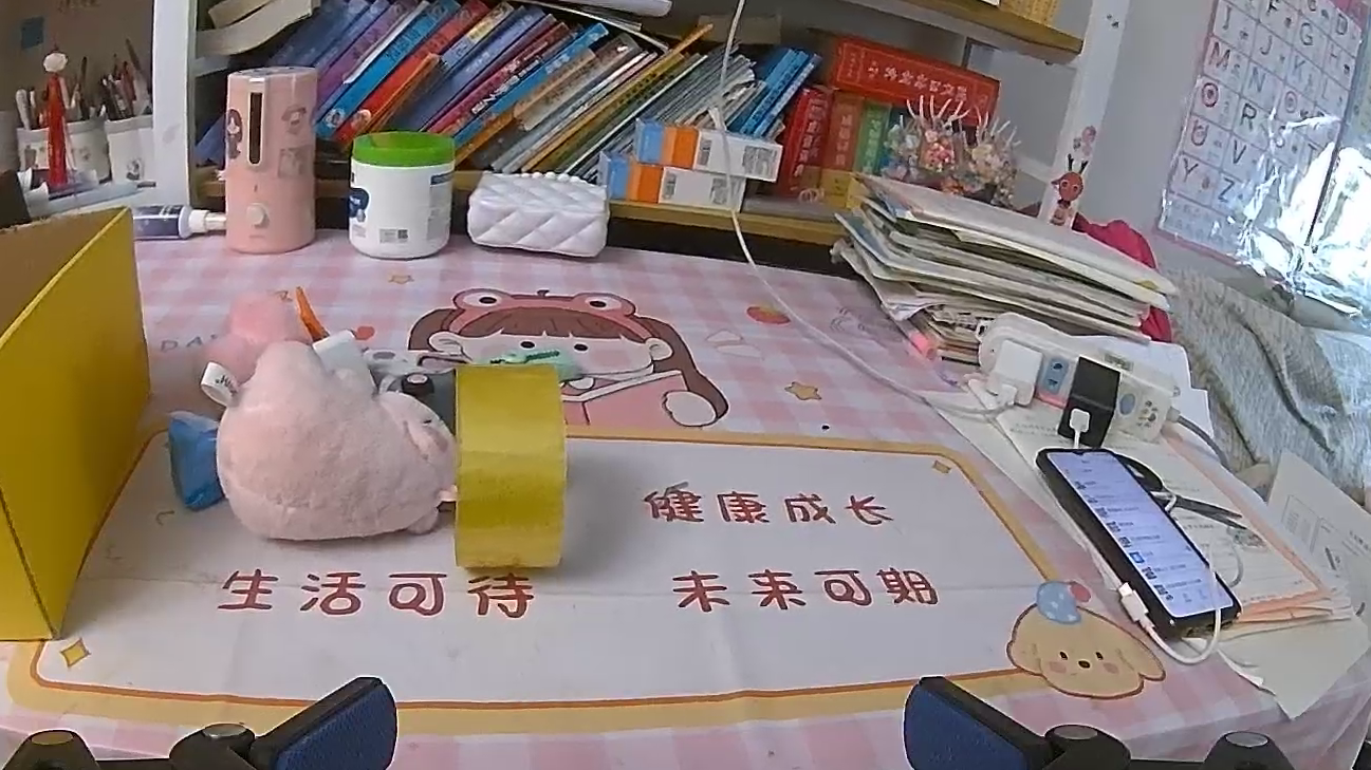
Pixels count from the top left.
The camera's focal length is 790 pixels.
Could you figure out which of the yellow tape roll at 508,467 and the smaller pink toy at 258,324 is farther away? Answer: The smaller pink toy.
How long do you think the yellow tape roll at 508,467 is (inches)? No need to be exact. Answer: About 3 inches.
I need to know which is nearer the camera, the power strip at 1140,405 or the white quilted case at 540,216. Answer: The power strip.
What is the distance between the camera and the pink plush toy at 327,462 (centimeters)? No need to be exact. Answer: About 30 centimeters.
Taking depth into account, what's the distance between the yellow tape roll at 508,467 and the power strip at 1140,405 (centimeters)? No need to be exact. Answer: About 51 centimeters.
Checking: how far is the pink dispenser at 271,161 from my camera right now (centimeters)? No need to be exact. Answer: About 56 centimeters.
